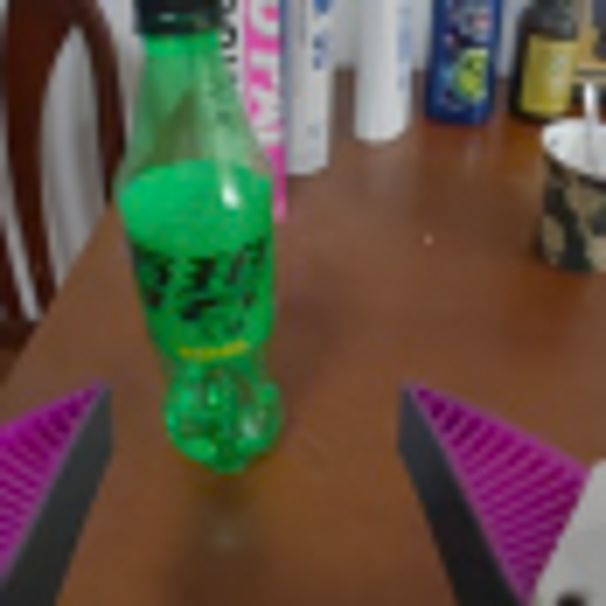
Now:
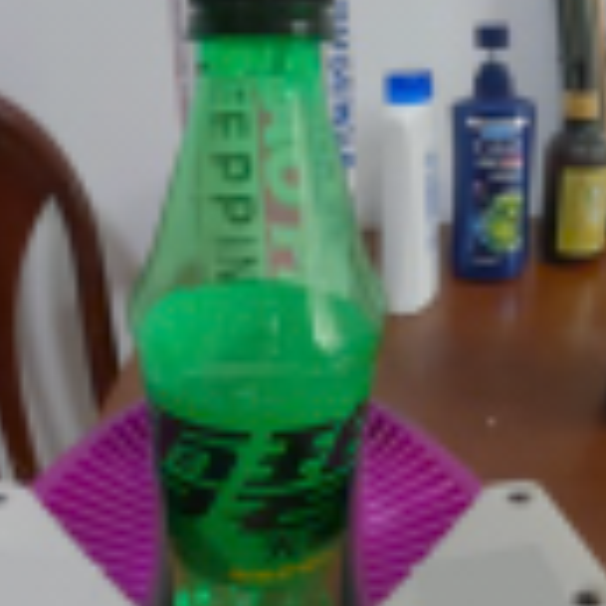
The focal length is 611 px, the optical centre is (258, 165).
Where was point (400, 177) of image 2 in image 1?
[376, 25]
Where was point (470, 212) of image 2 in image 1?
[441, 61]
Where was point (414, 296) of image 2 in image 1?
[385, 126]
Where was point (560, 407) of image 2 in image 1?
[488, 238]
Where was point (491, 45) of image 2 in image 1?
out of view
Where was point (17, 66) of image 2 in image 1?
out of view
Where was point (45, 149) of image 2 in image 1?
out of view
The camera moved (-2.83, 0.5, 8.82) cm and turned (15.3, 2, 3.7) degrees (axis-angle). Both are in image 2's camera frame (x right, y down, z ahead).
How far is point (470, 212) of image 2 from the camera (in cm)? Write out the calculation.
In image 1: (441, 61)
Lens distortion: too large to triangulate
Estimated depth: about 55.0 cm
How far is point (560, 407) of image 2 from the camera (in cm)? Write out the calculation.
In image 1: (488, 238)
Lens distortion: too large to triangulate
Estimated depth: about 35.6 cm
